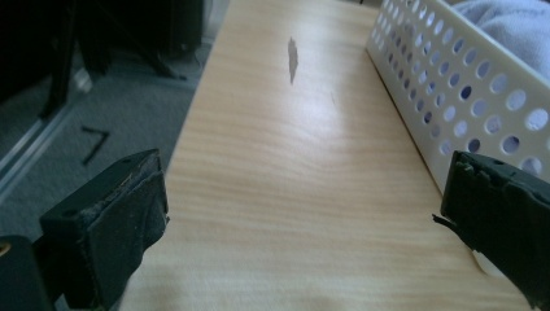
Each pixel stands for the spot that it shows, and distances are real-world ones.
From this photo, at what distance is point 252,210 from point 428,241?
9.3cm

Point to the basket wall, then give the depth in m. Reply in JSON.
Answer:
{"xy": [454, 84], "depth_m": 0.173}

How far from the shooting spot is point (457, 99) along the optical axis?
0.557ft

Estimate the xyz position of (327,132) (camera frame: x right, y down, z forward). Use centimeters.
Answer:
(3.6, -1.6, 19.4)

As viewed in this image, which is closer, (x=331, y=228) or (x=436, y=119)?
(x=331, y=228)

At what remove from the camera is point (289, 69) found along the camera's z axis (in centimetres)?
24.7

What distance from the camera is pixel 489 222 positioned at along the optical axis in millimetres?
75

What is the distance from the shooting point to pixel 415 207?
0.529 ft

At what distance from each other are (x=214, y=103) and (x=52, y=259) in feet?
0.484

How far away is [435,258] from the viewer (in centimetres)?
13.9

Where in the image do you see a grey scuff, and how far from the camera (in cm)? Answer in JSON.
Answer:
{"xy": [292, 57], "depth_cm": 26.5}

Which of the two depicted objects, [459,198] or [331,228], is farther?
[331,228]

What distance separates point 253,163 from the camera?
15.8 cm

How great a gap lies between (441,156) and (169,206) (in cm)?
16.3

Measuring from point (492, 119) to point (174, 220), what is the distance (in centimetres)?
16.4

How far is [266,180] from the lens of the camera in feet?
0.498

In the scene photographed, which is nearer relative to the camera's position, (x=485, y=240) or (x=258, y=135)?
(x=485, y=240)

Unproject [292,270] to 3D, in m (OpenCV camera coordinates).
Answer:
(0.007, 0.049, 0.120)

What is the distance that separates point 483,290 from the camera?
132 millimetres
